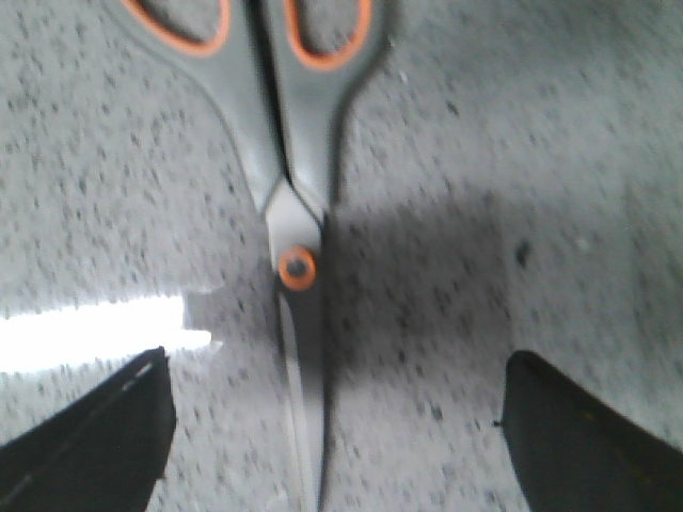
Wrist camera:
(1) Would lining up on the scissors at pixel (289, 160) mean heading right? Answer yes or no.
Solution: No.
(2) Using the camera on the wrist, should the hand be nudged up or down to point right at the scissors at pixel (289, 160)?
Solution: Up.
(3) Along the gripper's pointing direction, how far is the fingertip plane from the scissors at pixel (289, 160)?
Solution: 51mm.
